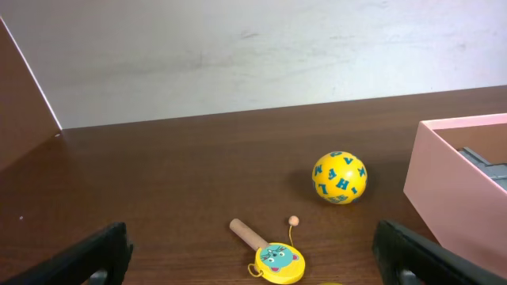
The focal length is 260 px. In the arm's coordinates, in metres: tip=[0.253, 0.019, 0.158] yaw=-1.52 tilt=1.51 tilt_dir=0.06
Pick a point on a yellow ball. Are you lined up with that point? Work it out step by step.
Yellow ball: at (338, 175)
Where the gripper would land, going straight down: below the picture
Offset right in the picture ≈ 0.089 m
Offset up in the picture ≈ 0.187 m
Picture right, in the arm's axes = (cos(yaw), sin(yaw)) = (cos(-1.52), sin(-1.52)) = (0.051, -0.999)
Picture up, in the arm's axes = (-sin(yaw), cos(yaw)) = (0.999, 0.051)
Move = offset right × picture right + offset up × picture up = 0.089 × (0.051, -0.999) + 0.187 × (0.999, 0.051) = (0.191, -0.079) m
New position = tip + move = (0.253, 0.019) + (0.191, -0.079) = (0.444, -0.060) m
Distance to move = √(0.191² + (-0.079)²) = 0.207 m
Lined up (within 0.02 m)? 0.207 ≥ 0.02, so no
